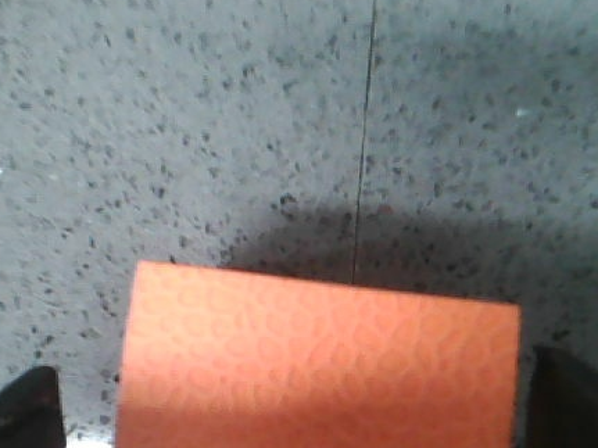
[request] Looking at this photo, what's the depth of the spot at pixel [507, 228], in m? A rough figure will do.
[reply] 0.17
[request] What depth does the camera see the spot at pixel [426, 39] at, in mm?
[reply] 178
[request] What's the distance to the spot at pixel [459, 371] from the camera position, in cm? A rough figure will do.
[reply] 10
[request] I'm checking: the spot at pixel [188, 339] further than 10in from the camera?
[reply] No.
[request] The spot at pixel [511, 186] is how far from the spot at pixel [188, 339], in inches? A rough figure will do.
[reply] 4
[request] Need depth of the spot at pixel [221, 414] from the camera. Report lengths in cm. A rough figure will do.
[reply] 10
